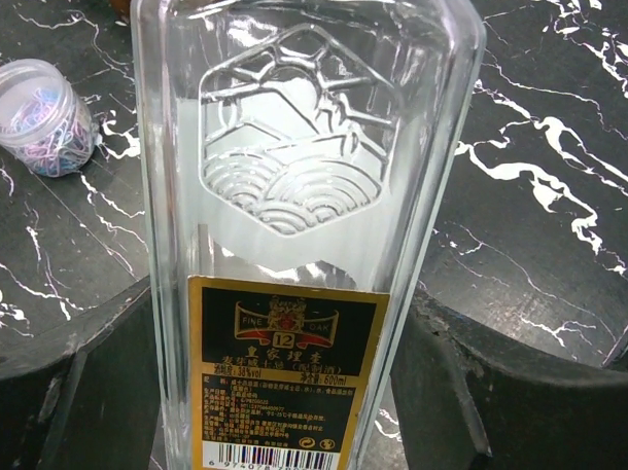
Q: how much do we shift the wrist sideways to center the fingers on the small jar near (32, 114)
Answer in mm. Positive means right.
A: -152
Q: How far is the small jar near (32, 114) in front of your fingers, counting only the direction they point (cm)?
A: 14.4
